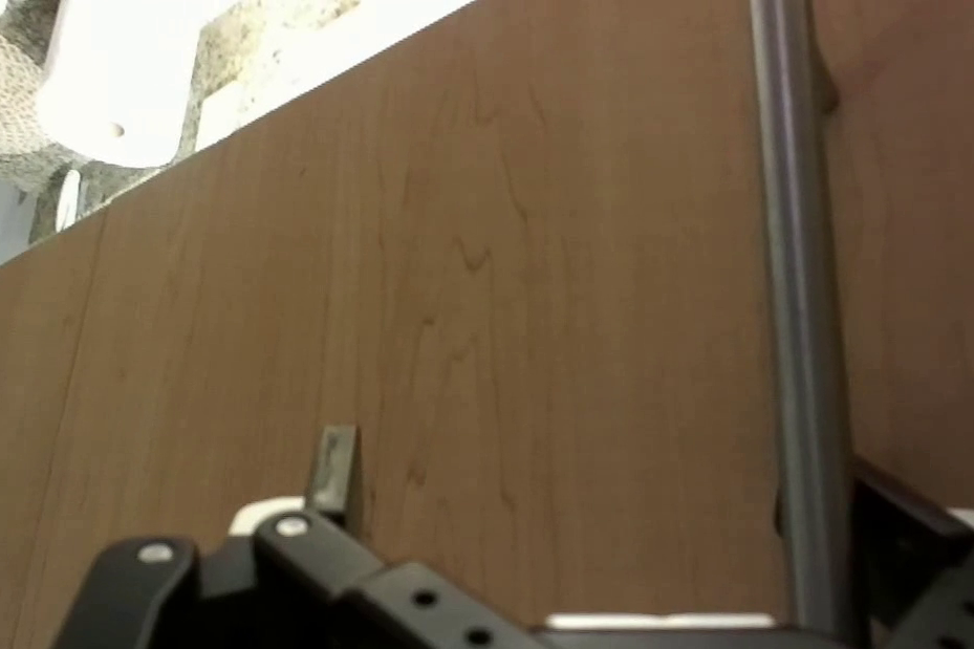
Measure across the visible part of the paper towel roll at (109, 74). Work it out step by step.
Real span ~ 16.2 cm
Endpoints: (45, 64), (188, 87)
Span in pixels = sqrt((188 - 45)**2 + (87 - 64)**2) = 145 px
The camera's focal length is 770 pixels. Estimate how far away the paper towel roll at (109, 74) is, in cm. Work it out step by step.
Depth = focal length * real span / span in pixels = 770 * 16.2 / 145 = 86.0 cm
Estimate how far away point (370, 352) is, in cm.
24.7
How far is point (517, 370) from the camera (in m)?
0.20
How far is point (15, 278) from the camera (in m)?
0.51
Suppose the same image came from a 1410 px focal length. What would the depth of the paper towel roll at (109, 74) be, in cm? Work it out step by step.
Depth = focal length * real span / span in pixels = 1410 * 16.2 / 145 = 157.5 cm
